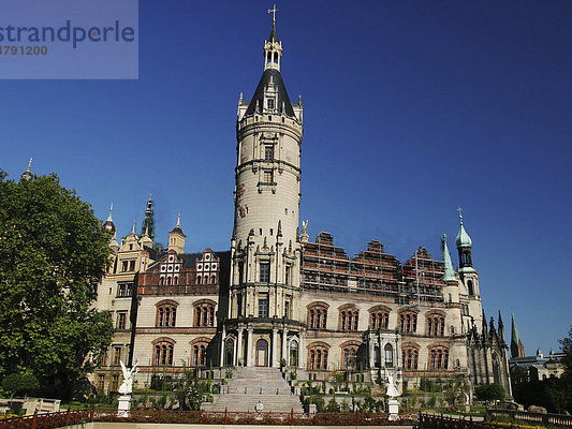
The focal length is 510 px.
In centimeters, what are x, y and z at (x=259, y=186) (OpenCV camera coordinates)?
(-297, -316, 5703)

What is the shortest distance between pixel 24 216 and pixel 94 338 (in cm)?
1161

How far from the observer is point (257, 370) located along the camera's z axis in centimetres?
4874

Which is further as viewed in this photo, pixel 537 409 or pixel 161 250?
pixel 161 250

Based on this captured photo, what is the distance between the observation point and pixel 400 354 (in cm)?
5618

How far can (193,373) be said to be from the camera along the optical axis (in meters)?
51.4

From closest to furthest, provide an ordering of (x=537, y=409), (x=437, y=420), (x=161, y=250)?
1. (x=437, y=420)
2. (x=537, y=409)
3. (x=161, y=250)

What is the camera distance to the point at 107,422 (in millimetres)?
28498

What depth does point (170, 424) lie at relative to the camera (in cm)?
2856

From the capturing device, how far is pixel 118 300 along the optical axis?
61.9 meters

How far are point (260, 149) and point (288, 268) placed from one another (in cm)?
1403

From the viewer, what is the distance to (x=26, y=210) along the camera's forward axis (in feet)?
139

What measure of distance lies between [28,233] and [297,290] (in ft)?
87.3

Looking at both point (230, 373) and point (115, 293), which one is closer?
point (230, 373)

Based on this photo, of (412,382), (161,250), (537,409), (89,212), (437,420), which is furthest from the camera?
(161,250)

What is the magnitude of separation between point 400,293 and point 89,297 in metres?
35.2

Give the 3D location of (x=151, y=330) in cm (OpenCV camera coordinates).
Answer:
(-1497, 1301, 5763)

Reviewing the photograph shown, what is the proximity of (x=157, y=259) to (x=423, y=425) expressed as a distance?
46.9 m

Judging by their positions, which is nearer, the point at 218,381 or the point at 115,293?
the point at 218,381

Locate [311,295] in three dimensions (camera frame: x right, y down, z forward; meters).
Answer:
(2.93, 9.17, 57.91)

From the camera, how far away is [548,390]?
48804 mm

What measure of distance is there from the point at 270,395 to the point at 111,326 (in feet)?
52.4

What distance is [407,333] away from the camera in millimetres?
60511
